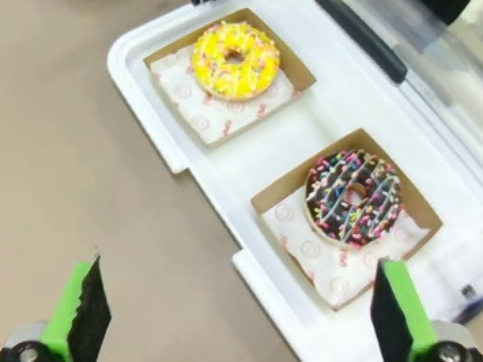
**Question:** Scanning this photo from top to bottom, which do you reach first, the sprinkled donut at (351, 187) or the yellow donut at (236, 60)?
**Answer:** The yellow donut.

**Question:** If the sprinkled donut at (351, 187) should be pushed away from the yellow donut at (236, 60), do the fingers go on its left or right side in the camera image?
**Answer:** Left.

**Question:** If the sprinkled donut at (351, 187) slid into the yellow donut at (236, 60), which way would the yellow donut at (236, 60) get knocked from the camera's view, left or right?
**Answer:** Left.

**Question:** Rejecting the object shown higher in the frame, which of the sprinkled donut at (351, 187) or the yellow donut at (236, 60) would be chosen?
**Answer:** The sprinkled donut.

